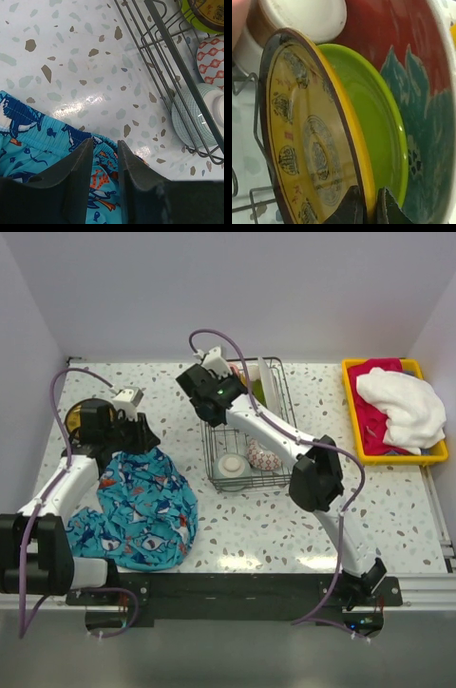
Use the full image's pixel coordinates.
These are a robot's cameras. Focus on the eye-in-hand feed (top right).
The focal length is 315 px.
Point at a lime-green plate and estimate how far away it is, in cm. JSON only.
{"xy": [368, 112], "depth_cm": 20.1}
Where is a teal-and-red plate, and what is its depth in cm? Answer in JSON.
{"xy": [419, 80], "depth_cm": 17.7}
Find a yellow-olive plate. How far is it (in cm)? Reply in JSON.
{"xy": [307, 136], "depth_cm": 20.6}
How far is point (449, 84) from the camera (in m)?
0.142
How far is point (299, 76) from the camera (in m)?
0.188
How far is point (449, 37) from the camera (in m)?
0.138
